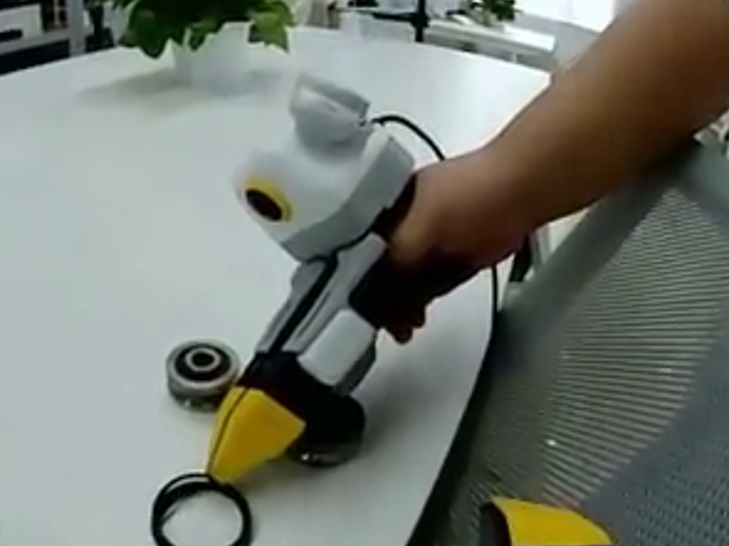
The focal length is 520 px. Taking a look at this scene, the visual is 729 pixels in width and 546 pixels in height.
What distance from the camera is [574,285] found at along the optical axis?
14.10 inches

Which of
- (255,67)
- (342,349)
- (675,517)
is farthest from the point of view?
(255,67)

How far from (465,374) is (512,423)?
1.91 inches

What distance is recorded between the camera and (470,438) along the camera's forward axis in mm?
317

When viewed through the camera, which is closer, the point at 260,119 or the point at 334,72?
the point at 260,119

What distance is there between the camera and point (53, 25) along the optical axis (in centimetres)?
231.3

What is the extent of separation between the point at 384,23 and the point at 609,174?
1978 millimetres

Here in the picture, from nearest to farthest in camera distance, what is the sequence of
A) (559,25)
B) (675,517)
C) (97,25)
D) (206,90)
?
(675,517) < (206,90) < (97,25) < (559,25)

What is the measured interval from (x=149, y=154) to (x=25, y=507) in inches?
19.08

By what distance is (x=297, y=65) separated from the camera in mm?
1163

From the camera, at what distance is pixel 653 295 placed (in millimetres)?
267

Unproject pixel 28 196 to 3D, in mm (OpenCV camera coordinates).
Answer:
(-351, -83, 468)

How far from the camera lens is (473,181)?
271 mm

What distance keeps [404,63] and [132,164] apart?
3.262 feet

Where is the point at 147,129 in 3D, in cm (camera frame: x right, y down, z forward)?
(-30.3, -20.6, 67.8)

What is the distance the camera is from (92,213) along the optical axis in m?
0.449

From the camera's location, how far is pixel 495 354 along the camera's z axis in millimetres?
379

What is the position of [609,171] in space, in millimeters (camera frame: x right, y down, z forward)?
(151, -59, 290)

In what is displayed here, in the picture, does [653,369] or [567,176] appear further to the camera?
[567,176]

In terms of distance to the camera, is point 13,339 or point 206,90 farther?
point 206,90

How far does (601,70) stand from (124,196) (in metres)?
0.445

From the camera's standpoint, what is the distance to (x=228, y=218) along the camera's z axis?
1.550 ft

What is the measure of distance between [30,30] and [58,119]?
2173 millimetres
